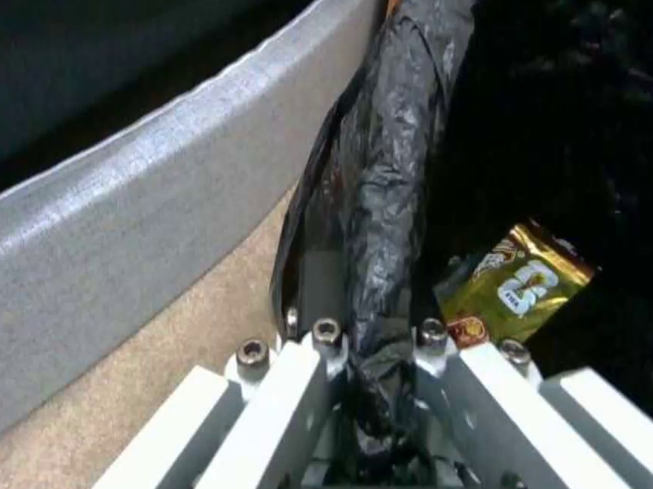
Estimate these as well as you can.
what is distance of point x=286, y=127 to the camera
513 mm.
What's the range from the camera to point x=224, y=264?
527 mm.
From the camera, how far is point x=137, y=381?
435 mm.
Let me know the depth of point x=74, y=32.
299 mm.
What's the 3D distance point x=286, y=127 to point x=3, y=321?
346 mm.
